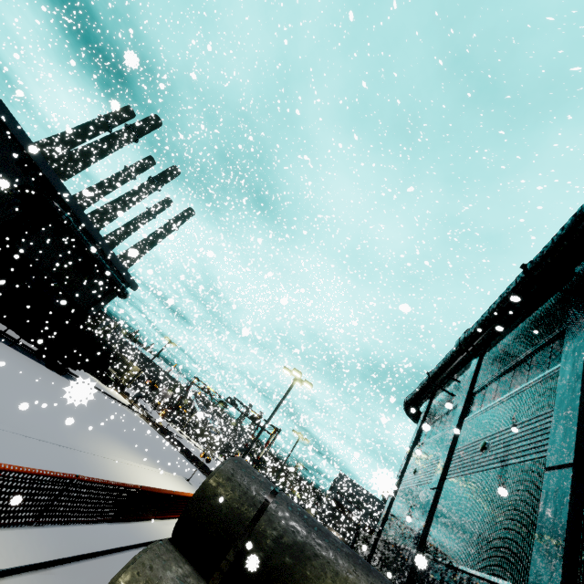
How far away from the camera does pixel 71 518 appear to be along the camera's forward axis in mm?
7676

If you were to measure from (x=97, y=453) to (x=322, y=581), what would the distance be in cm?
1279

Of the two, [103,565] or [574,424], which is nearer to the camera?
[574,424]

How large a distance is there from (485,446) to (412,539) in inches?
222

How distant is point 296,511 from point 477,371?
1365cm

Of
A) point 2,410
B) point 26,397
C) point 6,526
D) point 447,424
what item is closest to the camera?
point 6,526

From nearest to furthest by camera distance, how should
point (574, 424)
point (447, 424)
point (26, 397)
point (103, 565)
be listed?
point (574, 424) < point (103, 565) < point (26, 397) < point (447, 424)

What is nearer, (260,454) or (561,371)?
(561,371)

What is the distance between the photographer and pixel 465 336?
45.9 feet

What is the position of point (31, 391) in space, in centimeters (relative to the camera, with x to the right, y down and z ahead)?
(-1388, 527, 1555)

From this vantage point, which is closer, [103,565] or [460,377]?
[103,565]

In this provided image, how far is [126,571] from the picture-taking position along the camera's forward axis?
4477 mm

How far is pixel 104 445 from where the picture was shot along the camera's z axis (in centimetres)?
1647

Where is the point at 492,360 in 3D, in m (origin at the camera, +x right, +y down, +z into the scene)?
(9.94, 3.42, 14.49)

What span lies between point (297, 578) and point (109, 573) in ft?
17.9

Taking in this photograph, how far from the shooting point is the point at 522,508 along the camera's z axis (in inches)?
288

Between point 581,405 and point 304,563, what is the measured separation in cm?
712

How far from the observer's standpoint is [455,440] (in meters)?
13.6

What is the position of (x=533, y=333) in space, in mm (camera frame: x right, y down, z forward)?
(9622, 1655, 11641)

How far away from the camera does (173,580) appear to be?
462 centimetres

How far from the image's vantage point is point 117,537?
8.51 m

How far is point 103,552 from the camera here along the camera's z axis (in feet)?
24.8

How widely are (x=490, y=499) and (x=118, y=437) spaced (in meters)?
21.9
